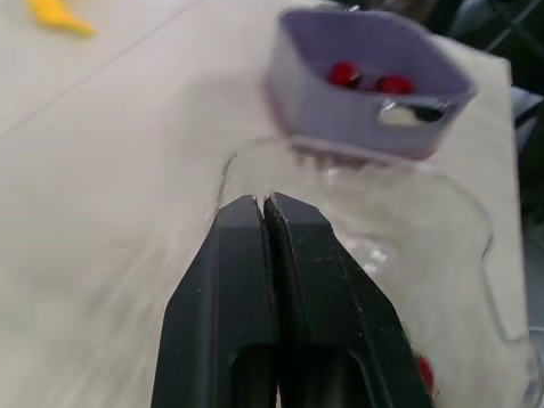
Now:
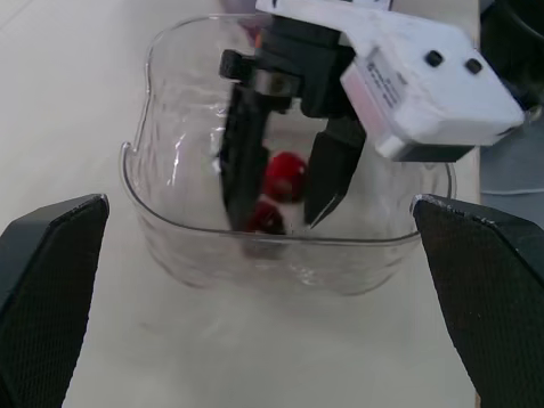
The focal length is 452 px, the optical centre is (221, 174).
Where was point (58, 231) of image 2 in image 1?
on the gripper
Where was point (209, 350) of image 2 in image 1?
out of view
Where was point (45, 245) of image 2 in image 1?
on the gripper
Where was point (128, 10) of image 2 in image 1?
[182, 105]
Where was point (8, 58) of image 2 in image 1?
[58, 134]
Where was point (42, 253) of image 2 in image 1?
on the gripper
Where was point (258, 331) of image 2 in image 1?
out of view
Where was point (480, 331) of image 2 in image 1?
on the gripper
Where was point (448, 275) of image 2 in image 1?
on the gripper
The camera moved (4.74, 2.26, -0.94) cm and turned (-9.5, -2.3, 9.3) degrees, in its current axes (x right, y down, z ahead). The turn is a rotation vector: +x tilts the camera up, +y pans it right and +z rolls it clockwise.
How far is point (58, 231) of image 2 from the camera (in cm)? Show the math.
In image 1: it moves with the camera, so can't triangulate
Estimated depth ≈ 7.4 cm
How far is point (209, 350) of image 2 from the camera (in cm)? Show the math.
In image 1: out of view, so can't triangulate
Estimated depth ≈ 22.1 cm
